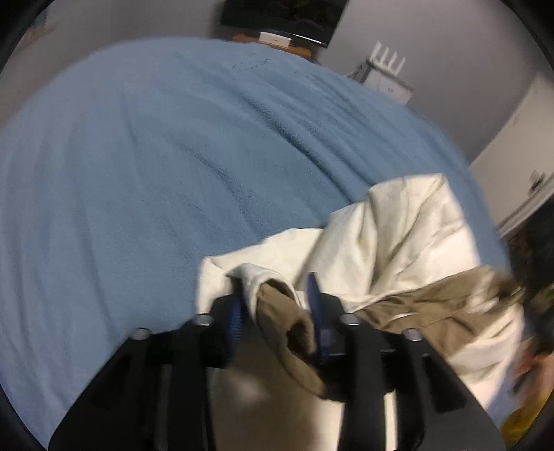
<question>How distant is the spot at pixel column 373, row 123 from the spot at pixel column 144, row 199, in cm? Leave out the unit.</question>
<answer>46.3</answer>
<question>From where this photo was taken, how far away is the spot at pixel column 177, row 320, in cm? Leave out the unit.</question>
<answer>15.7</answer>
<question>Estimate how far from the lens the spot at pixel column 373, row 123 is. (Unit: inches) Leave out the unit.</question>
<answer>15.8</answer>
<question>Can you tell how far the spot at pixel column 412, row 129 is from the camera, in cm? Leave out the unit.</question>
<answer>50.2</answer>
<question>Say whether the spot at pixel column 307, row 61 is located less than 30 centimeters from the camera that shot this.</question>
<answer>no</answer>
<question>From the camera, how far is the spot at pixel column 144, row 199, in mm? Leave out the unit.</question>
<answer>195</answer>
